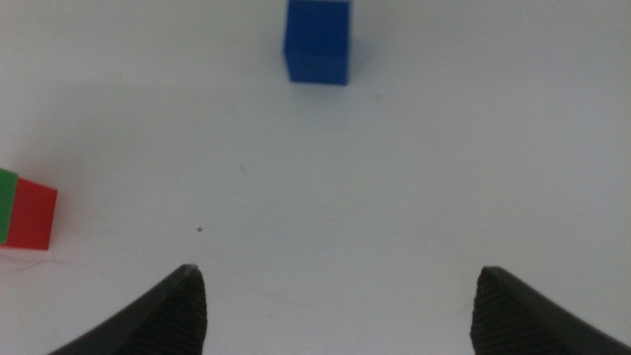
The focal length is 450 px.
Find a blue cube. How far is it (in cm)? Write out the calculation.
Location: (316, 49)
Endpoints: (285, 40), (349, 42)
Size in pixels = √((349 - 285)² + (42 - 40)²) = 64 px
Real size ≈ 4.7 cm
Depth = focal length · real size / size in pixels = 450 · 4.7 / 64 = 33.0 cm
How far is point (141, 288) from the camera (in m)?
0.329
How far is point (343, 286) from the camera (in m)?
0.330
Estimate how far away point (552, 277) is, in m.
0.329
